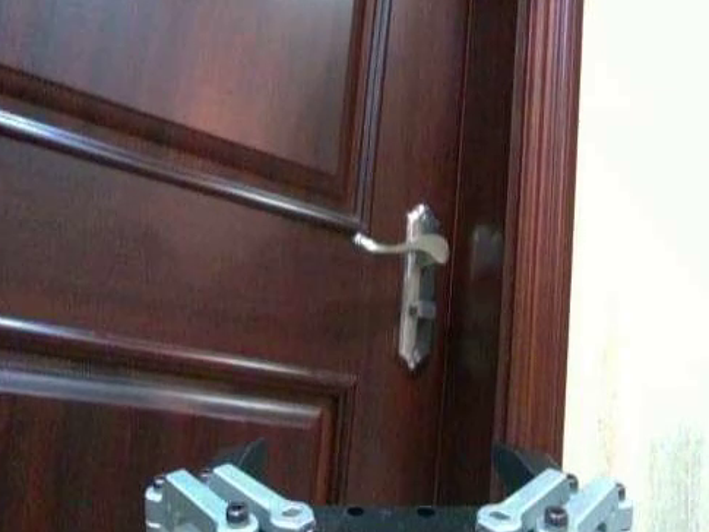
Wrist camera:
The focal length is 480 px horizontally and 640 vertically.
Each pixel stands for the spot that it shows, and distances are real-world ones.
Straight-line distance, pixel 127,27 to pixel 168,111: 71 millimeters.
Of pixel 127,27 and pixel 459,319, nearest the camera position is pixel 127,27.
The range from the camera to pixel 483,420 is 508 millimeters.
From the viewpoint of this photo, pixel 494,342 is 514 millimeters away.
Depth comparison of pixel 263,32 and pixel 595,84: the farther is pixel 595,84.
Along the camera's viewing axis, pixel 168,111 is 478 millimeters out.
